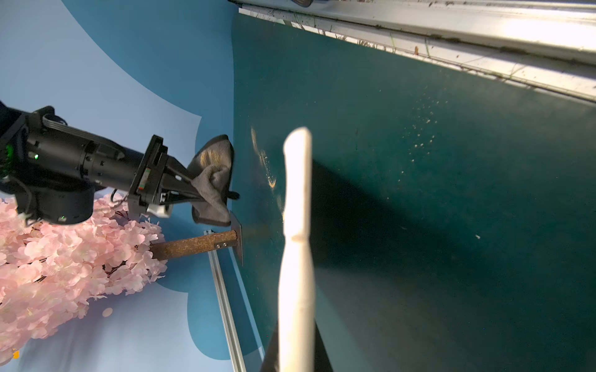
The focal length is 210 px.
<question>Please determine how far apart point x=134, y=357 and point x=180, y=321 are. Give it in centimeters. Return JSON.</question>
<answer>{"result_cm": 11.6}</answer>
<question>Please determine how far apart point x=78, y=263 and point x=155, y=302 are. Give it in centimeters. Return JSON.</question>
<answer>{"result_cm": 28.4}</answer>
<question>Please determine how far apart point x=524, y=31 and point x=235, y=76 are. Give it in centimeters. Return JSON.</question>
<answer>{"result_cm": 53.0}</answer>
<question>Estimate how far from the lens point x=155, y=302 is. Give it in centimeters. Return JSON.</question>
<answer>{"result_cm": 62.0}</answer>
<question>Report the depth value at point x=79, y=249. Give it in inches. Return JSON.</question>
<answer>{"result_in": 15.7}</answer>
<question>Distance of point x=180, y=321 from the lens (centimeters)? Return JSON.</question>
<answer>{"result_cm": 60.1}</answer>
